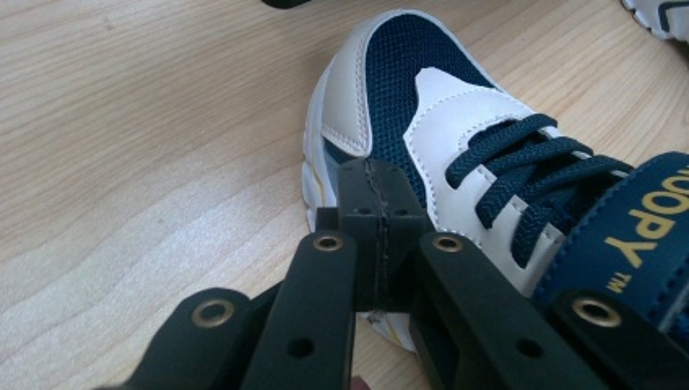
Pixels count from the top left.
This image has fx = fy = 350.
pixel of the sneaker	455,122
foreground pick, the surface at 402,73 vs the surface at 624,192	The surface at 624,192
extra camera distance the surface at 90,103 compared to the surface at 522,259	43 millimetres
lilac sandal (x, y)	Not in view
